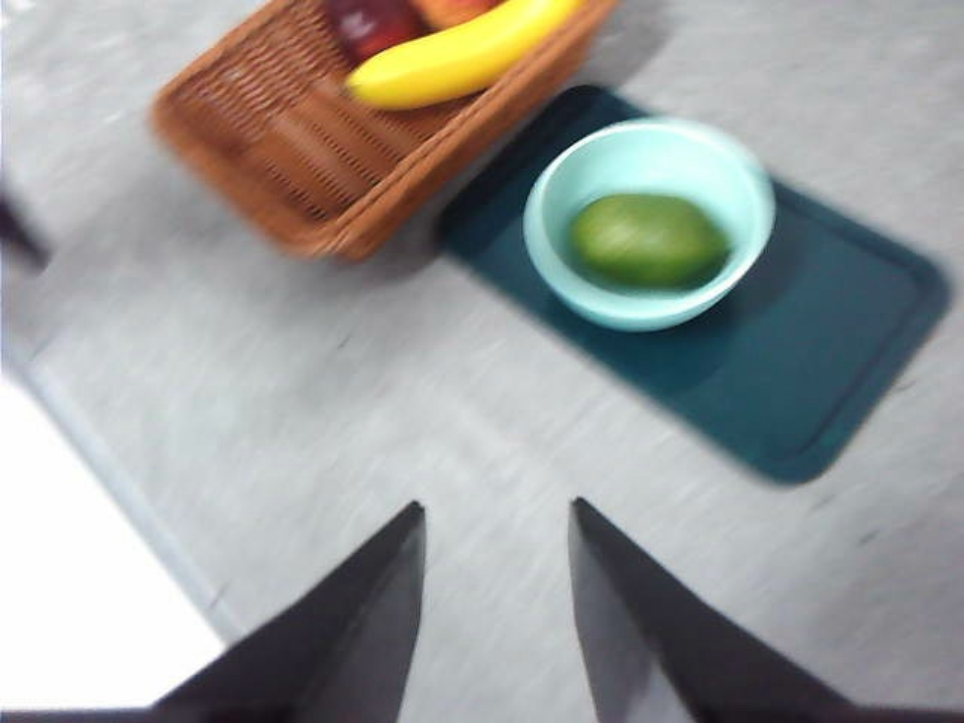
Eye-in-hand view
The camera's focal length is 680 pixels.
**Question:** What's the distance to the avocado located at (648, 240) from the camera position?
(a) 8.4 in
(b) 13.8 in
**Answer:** (b)

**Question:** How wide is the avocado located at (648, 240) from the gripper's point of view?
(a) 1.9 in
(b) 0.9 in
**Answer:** (a)

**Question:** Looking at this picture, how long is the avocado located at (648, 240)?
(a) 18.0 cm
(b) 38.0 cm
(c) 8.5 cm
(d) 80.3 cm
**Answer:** (c)

